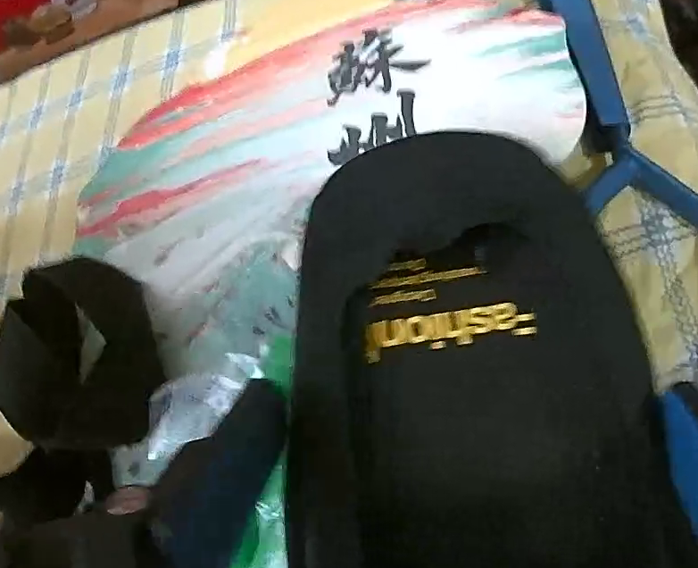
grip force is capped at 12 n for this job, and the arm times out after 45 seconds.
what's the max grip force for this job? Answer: the grip force is capped at 12 n.
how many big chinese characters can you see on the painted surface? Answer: there are two big characters.
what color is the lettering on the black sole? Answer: gold or yellow
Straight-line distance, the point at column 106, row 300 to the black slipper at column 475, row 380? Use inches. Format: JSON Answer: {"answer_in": 4.4}
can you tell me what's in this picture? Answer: a black slipper-like sole with writing on it sits in front of a colorful painted fan on a checked cloth, with some other dark and blue items around it.
